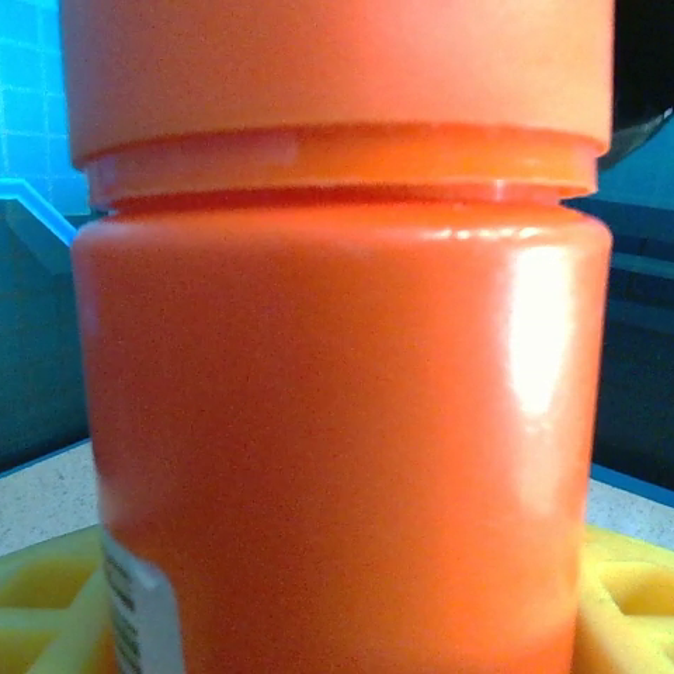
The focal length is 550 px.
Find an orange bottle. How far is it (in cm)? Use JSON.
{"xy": [341, 287], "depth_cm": 4.1}
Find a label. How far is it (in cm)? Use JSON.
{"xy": [141, 596], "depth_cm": 5.2}
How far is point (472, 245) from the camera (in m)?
0.04
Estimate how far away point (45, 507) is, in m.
0.47
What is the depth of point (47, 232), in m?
0.51
